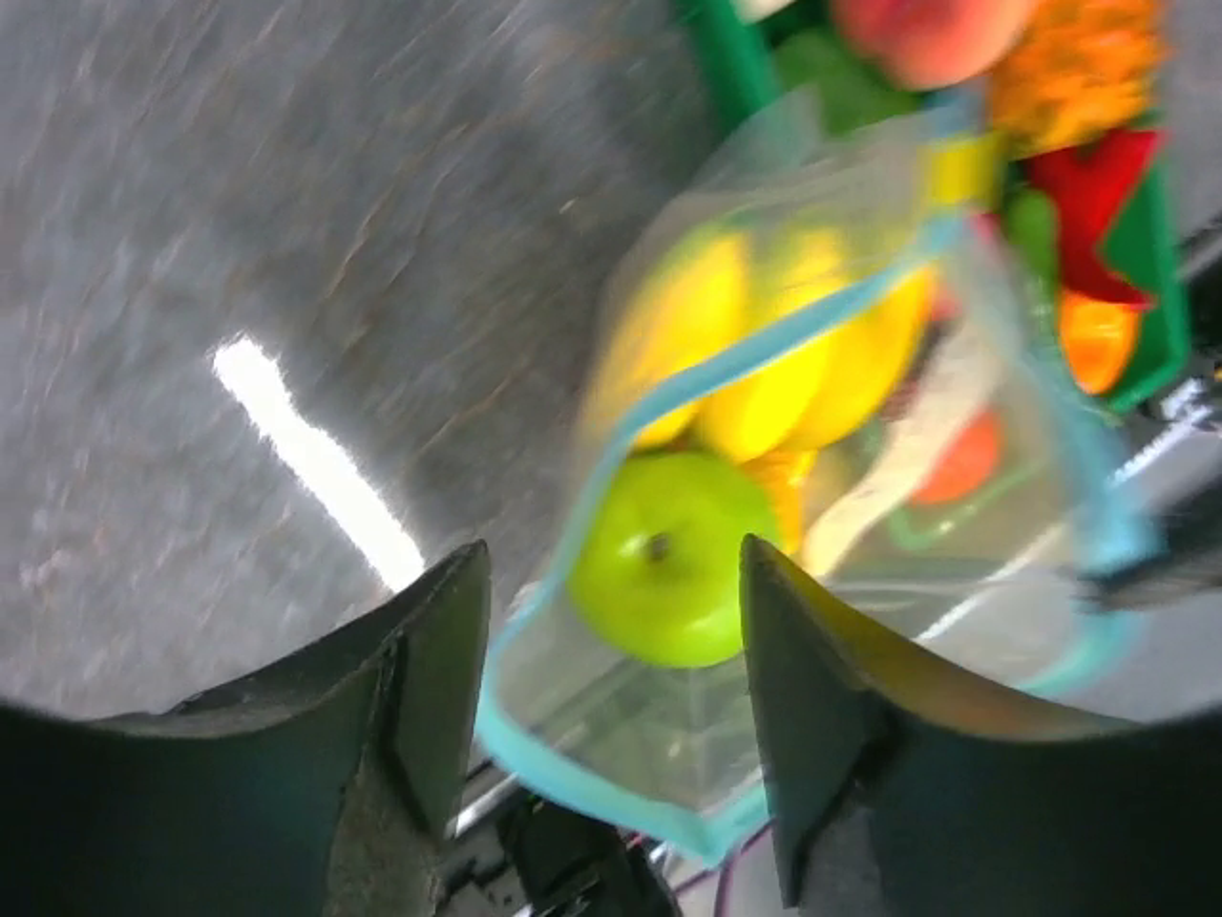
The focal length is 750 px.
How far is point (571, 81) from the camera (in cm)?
36.3
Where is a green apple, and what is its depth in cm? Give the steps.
Position in the image: (655, 572)
Opposite edges: (640, 657), (709, 455)
Span in the image = √((709 - 640)² + (657 - 455)²) = 213 px
Actual span ≈ 7.6 cm
Distance = focal length · actual span / span in the image = 750 · 7.6 / 213 = 26.8 cm
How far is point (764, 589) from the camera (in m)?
0.128
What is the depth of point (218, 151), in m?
0.318
